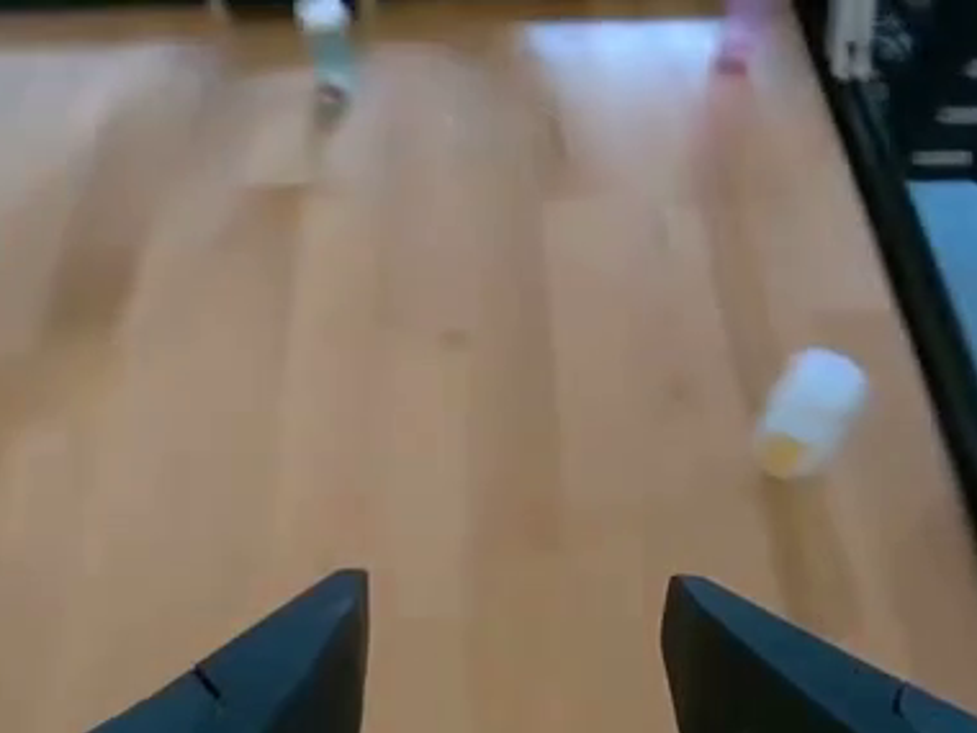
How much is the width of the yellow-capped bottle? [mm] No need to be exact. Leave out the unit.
35
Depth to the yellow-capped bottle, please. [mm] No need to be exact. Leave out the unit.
357
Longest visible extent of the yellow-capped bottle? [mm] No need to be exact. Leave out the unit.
66
